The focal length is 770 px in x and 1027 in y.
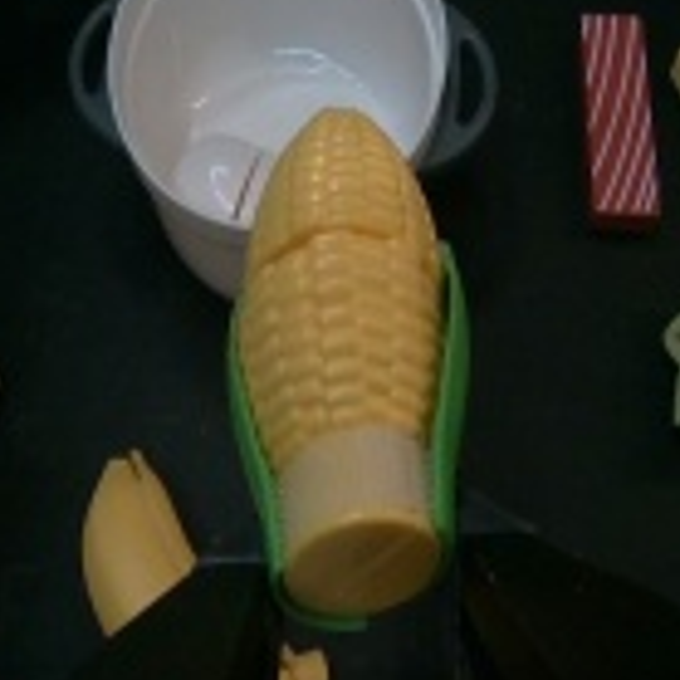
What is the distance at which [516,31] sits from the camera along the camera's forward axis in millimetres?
327

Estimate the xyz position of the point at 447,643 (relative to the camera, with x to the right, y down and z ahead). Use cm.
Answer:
(3.4, 7.3, 24.2)

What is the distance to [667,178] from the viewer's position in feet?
0.985

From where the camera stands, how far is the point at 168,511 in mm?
240

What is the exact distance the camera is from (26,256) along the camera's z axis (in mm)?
295

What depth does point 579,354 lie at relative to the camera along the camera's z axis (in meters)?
0.276

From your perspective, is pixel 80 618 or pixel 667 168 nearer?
pixel 80 618

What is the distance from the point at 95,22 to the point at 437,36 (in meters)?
0.120

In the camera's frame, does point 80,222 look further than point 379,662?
Yes

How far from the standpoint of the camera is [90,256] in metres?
0.294

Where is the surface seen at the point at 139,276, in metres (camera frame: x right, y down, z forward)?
(-0.075, -0.018, 0.291)

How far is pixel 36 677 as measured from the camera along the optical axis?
241 millimetres

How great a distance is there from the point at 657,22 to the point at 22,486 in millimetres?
287

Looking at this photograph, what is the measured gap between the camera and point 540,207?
0.974ft

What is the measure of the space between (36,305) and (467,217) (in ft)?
0.538

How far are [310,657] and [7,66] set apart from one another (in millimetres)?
227

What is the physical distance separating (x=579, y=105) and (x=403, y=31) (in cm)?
8.0

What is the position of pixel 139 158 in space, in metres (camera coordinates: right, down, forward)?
(-0.063, -0.042, 0.242)

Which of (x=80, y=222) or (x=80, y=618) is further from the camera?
(x=80, y=222)

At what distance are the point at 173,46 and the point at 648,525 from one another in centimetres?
20.9

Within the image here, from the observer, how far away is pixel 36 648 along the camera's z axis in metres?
0.244
